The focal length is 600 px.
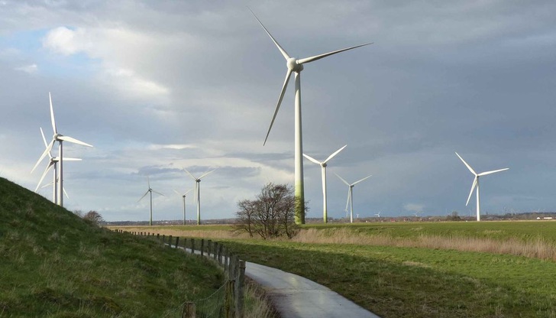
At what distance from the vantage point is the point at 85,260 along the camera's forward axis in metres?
21.8

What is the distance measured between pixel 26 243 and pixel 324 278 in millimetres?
14143

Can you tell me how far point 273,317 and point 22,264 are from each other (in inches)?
303

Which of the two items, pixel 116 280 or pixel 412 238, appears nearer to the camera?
pixel 116 280

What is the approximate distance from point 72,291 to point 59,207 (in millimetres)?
21079

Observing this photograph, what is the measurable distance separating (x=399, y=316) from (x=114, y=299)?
29.2 feet

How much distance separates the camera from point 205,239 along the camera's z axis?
6372 cm

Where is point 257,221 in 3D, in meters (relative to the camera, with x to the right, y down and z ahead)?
(-2.38, 7.31, 70.25)

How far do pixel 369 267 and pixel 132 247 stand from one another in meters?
12.6

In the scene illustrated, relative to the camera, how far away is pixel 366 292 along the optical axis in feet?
80.2

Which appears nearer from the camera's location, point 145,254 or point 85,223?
point 145,254

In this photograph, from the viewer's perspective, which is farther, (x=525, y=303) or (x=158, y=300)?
(x=525, y=303)

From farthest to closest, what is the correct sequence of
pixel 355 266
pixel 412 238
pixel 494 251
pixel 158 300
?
pixel 412 238 > pixel 494 251 > pixel 355 266 > pixel 158 300

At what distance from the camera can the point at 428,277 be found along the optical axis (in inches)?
1113

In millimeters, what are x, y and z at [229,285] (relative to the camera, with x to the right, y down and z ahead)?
(-978, 2550, 12062)

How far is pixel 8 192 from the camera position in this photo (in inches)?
1211

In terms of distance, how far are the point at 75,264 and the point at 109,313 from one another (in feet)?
21.1

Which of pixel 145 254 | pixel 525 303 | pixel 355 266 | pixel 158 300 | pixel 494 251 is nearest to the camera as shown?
pixel 158 300

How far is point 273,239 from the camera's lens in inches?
2650

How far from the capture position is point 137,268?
2286 cm

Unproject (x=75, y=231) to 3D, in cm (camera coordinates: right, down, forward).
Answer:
(-971, 346, 2864)

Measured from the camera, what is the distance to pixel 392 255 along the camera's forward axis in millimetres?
40375

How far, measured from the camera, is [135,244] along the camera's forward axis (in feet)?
97.0
